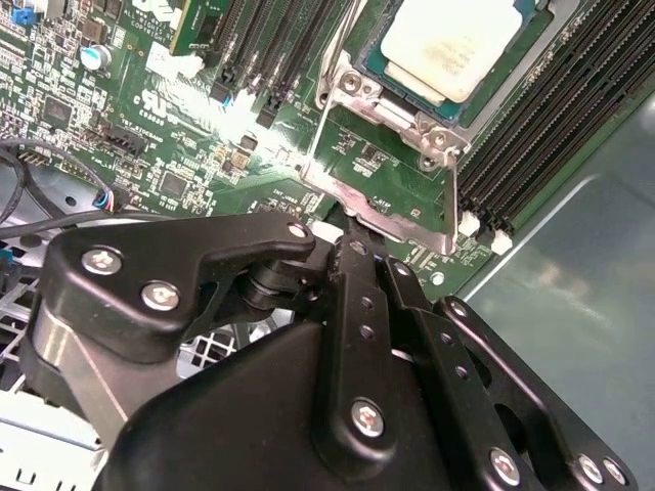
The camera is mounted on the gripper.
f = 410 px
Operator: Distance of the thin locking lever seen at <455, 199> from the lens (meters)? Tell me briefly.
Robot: The z-distance from the camera to the thin locking lever seen at <455, 199> is 0.190 m.
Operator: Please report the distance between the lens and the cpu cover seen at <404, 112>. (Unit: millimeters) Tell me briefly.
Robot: The camera sees the cpu cover seen at <404, 112> at a depth of 175 mm.
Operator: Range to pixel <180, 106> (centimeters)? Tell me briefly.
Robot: In camera coordinates, pixel <180, 106> has a depth of 18.0 cm.
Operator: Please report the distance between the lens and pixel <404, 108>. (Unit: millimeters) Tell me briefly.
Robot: From the viewpoint of this photo, pixel <404, 108> is 174 mm away.
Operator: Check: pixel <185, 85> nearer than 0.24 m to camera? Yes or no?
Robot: yes
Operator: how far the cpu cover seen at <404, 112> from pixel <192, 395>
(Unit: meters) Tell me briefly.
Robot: Straight-line distance, the cpu cover seen at <404, 112> to pixel <192, 395>: 0.150 m.
